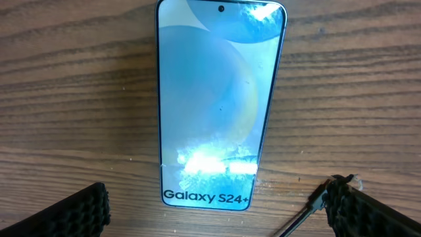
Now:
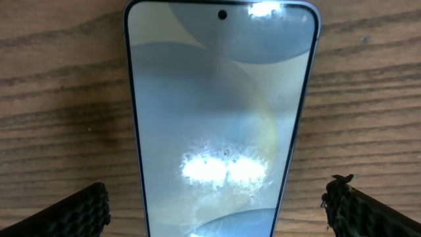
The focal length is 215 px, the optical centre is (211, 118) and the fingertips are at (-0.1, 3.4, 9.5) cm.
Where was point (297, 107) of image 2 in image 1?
[272, 76]
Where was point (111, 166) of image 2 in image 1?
[137, 119]
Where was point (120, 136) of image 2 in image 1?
[145, 95]
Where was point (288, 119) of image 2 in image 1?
[266, 85]
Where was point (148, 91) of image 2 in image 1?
[170, 62]
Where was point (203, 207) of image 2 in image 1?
[203, 152]
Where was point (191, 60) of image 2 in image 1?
[200, 39]
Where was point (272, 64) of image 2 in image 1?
[254, 43]
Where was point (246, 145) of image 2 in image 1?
[236, 104]
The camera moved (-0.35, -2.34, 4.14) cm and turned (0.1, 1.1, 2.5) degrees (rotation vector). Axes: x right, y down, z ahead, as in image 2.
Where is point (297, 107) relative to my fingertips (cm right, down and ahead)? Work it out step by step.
In image 1: (272, 76)
Lens distortion: small
With the camera's turn undone = (272, 76) rotated by (-0.1, -1.1, -2.5) degrees = (266, 74)
Disparity in y = 74 − 107 = -33 px
Pixels from centre = 74 − 118 = -44 px
Depth = (focal length × move down − pixels from centre × move ahead) / disparity = (215 × (-2.34) − (-44) × 4.14) / (-33) = (-503.1 − (-182.16)) / (-33) = -320.94 / (-33) = 9.7 cm
Right of the camera = (x − centre x) × depth / focal length = (297 − 211) × 9.7 / 215 = 3.9 cm
Down from the camera = (y − centre y) × depth / focal length = (107 − 118) × 9.7 / 215 = -0.5 cm
Offset = (right, down, depth) − fingertips = (3.9, -0.5, 9.7) − (-0.1, 3.4, 9.5) = (4.0, -3.9, 0.2) cm
Would the fingertips close on that exact spot? no
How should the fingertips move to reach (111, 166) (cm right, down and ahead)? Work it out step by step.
In image 1: (137, 119)
Lens distortion: small
With the camera's turn undone = (137, 119) rotated by (-0.1, -1.1, -2.5) degrees = (132, 123)
Disparity in y = 123 − 166 = -43 px
Pixels from centre = 123 − 118 = 5 px
Depth = (focal length × move down − pixels from centre × move ahead) / disparity = (215 × (-2.34) − 5 × 4.14) / (-43) = (-503.1 − 20.7) / (-43) = -523.8 / (-43) = 12.2 cm
Right of the camera = (x − centre x) × depth / focal length = (111 − 211) × 12.2 / 215 = -5.7 cm
Down from the camera = (y − centre y) × depth / focal length = (166 − 118) × 12.2 / 215 = 2.7 cm
Offset = (right, down, depth) − fingertips = (-5.7, 2.7, 12.2) − (-0.1, 3.4, 9.5) = (-5.6, -0.7, 2.7) cm
Would the fingertips close on that exact spot? no
